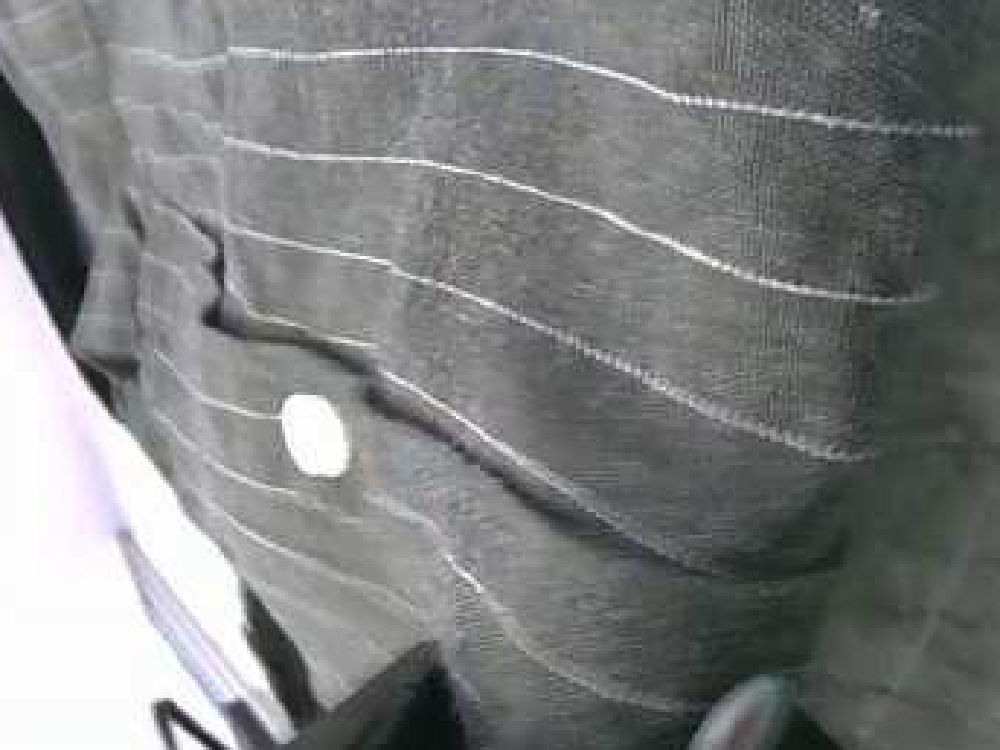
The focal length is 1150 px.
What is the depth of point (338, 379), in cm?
16.2
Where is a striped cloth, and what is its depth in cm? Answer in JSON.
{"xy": [533, 155], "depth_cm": 10.9}
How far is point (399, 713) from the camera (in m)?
0.116
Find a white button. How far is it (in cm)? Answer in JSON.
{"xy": [315, 434], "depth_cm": 17.1}
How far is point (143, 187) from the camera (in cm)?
24.6
